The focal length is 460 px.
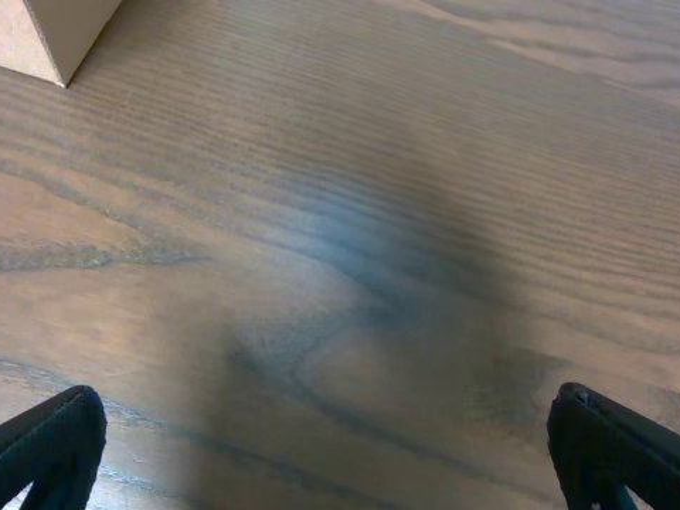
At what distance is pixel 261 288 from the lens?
182 mm

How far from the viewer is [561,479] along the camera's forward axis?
90mm

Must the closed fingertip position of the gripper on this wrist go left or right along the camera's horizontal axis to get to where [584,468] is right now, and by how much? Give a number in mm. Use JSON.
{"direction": "right", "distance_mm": 47}

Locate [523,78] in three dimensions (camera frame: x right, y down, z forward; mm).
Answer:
(104, -100, 263)

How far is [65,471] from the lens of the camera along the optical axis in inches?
3.36

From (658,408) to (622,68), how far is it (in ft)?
0.67

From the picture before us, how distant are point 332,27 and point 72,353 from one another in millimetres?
202

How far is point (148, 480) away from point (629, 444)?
140mm

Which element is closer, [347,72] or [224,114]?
[224,114]

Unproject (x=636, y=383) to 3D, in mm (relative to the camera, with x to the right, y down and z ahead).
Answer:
(128, 55, 203)

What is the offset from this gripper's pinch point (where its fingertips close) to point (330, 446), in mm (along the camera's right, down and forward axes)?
(1, 34, 70)

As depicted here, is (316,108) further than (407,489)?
Yes

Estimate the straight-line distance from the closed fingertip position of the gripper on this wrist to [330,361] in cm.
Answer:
8.2

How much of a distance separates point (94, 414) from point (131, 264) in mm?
90

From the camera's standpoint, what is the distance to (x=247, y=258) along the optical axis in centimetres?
18.5

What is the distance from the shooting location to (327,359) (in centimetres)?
17.7

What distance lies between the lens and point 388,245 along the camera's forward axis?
20.2cm

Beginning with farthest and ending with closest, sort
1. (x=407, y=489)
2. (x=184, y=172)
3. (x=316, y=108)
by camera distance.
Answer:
(x=316, y=108), (x=184, y=172), (x=407, y=489)

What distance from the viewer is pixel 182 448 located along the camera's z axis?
6.06 inches

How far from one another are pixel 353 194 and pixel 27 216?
0.13 m

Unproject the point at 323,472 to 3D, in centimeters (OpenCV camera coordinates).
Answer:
(-0.6, 7.6, 16.1)

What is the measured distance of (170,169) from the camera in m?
0.19

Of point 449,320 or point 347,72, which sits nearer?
point 449,320

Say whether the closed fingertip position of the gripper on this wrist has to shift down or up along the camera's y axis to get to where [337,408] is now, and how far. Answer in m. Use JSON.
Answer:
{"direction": "down", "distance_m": 0.023}

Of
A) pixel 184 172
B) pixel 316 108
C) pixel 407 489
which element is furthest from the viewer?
pixel 316 108

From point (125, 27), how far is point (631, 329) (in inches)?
10.91

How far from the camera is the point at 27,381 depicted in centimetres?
15.1
